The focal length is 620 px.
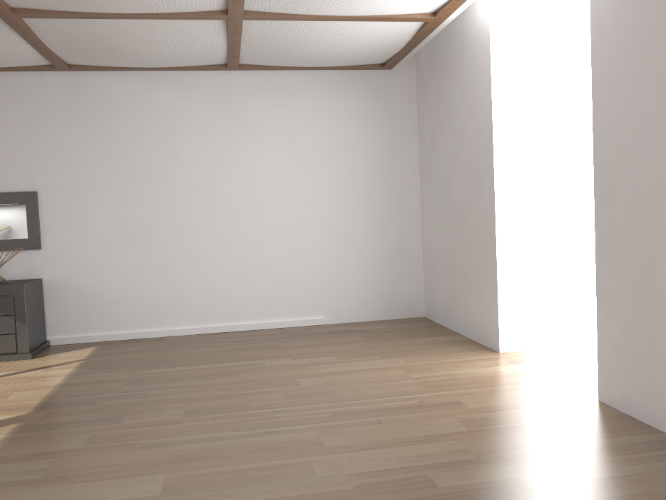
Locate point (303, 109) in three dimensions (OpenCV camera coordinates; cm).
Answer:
(-28, -132, 582)

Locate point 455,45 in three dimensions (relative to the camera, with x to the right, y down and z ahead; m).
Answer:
(0.98, -1.64, 4.97)

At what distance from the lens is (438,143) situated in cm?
547

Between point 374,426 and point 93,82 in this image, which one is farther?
point 93,82

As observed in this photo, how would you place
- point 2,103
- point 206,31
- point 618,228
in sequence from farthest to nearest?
point 2,103 → point 206,31 → point 618,228

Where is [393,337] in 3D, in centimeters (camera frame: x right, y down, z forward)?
(50, 73, 518)

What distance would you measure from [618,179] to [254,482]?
218 cm

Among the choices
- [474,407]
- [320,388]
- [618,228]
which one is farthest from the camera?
[320,388]

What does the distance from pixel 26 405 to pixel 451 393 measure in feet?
8.20

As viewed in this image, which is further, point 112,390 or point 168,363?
point 168,363

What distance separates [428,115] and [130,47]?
8.67 ft

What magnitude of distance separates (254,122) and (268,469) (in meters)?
3.84

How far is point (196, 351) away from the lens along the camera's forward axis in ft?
16.4

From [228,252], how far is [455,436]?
11.2 ft

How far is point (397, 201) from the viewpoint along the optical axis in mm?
6022

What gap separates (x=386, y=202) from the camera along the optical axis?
6.00 metres

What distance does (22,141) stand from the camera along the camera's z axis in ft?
17.8

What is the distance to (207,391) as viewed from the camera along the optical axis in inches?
150

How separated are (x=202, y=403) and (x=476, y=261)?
236 cm

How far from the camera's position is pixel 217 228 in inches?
226

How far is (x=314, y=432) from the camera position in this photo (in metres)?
2.98

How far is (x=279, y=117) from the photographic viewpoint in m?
5.79

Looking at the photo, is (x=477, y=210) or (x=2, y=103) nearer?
(x=477, y=210)
